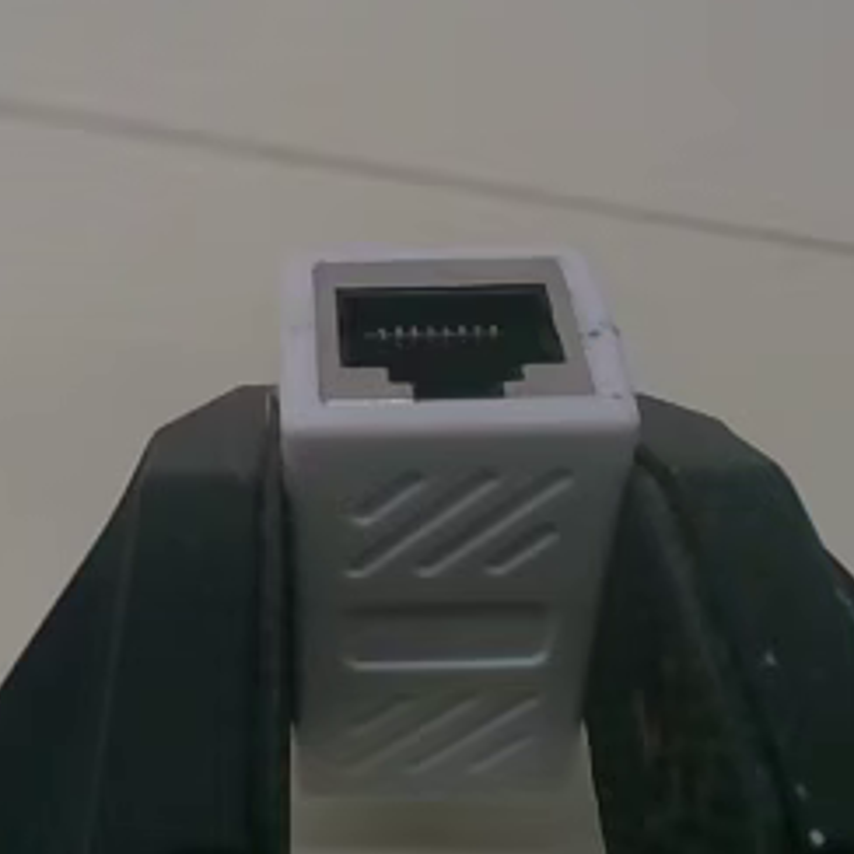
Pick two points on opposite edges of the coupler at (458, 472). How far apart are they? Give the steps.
Physical span ≈ 3.6 cm
Edges: (458, 257), (458, 792)
Span in pixels = 792 - 257 = 535 px
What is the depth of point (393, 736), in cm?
9.0
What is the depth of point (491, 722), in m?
0.090
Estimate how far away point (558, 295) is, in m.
0.086
